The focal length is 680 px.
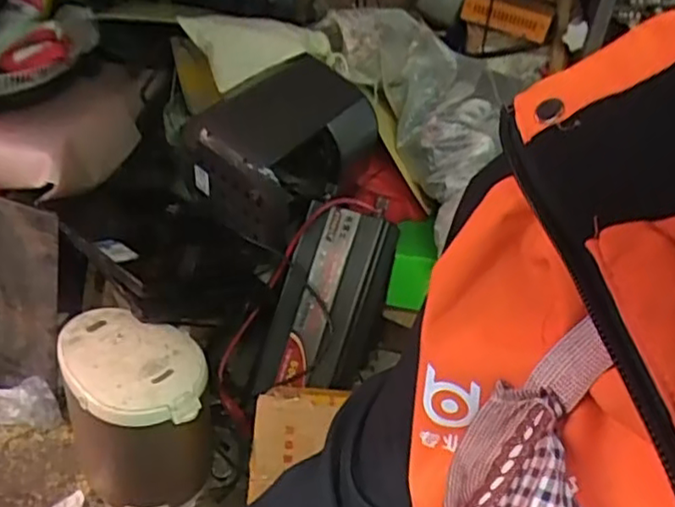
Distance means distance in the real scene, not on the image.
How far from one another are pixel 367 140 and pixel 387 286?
15.04 inches

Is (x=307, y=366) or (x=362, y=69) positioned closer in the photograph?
(x=307, y=366)

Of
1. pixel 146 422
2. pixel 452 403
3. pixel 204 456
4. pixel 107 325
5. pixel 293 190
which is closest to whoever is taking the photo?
pixel 452 403

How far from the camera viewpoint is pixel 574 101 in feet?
0.801

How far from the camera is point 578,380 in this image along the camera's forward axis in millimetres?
216

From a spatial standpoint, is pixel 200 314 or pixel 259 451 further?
pixel 200 314

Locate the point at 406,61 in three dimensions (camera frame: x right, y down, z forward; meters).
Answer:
(0.168, -0.469, 1.660)

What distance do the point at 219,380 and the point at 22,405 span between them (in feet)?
1.341

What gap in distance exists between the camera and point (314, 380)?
1.384 meters

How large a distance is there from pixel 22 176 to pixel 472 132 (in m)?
1.006

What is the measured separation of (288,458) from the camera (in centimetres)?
116.5

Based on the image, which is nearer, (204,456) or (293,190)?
(204,456)

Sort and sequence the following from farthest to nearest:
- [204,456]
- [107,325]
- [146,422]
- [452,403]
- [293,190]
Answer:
[293,190] > [204,456] > [107,325] > [146,422] > [452,403]

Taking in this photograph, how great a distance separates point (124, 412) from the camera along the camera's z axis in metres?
1.103

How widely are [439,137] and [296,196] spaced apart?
0.362 meters

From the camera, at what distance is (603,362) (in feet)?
0.695

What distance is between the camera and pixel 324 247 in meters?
1.445

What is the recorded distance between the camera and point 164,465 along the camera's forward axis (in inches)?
55.93

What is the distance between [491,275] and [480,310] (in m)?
0.014

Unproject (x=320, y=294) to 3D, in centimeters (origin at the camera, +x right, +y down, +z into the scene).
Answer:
(-3.5, 8.5, 139.8)

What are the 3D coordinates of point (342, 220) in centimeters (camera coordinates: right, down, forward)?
(1.1, -7.2, 146.2)

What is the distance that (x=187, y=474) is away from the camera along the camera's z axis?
57.00 inches

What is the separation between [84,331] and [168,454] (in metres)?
0.340
